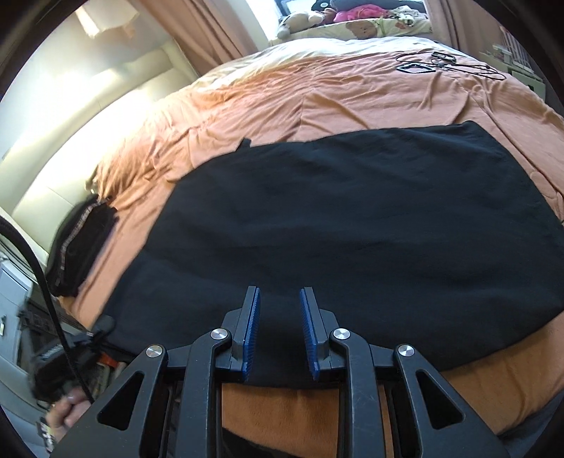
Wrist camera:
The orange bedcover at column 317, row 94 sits 0.427 m from the camera.
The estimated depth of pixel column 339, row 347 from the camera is 0.071 m.
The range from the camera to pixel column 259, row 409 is 0.138 m.
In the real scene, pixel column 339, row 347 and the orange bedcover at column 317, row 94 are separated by 0.513 m, point to point.
